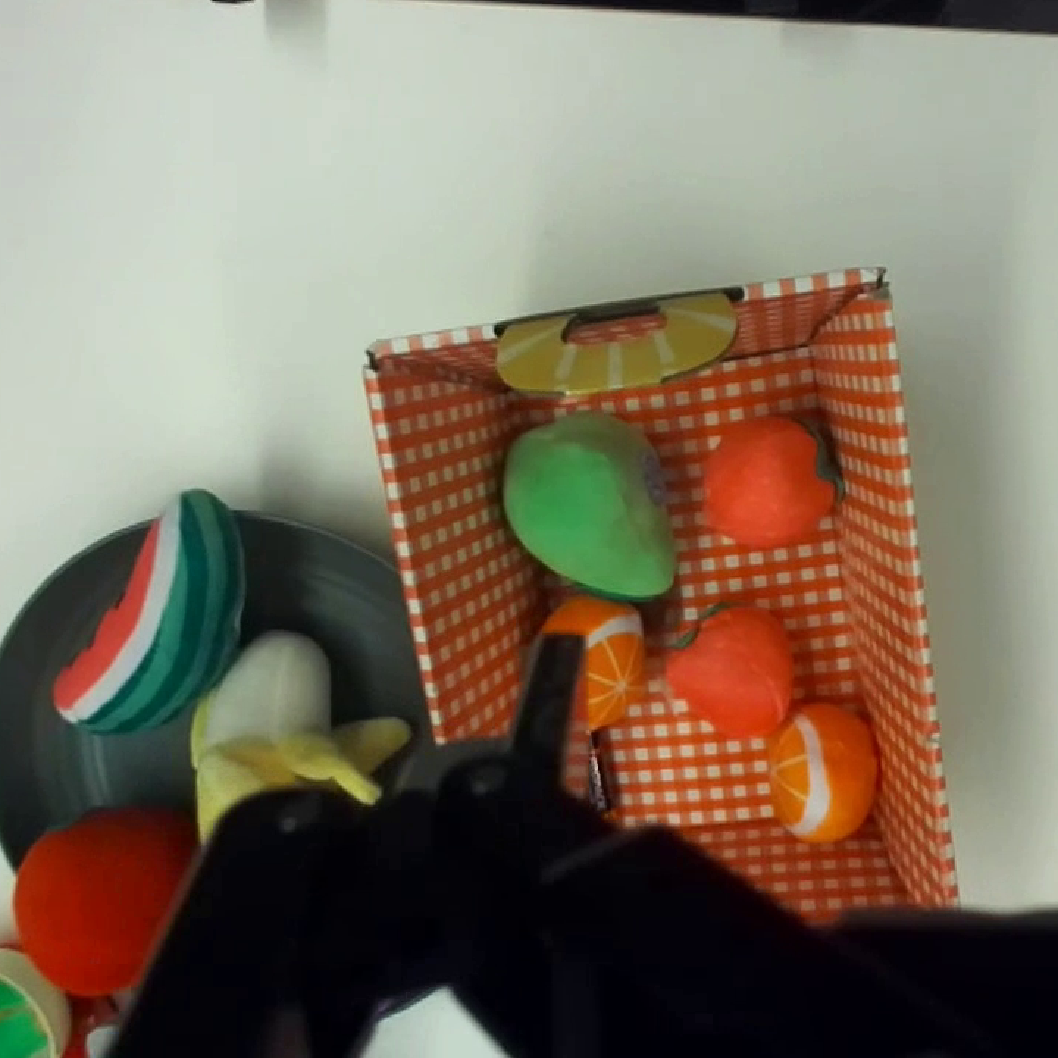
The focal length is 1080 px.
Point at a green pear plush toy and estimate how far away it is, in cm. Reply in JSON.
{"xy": [588, 504], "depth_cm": 40.9}
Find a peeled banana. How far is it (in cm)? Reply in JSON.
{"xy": [269, 722], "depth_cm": 45.5}
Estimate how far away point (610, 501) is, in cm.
41.0
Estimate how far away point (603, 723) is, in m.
0.449
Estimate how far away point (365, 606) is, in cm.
49.2
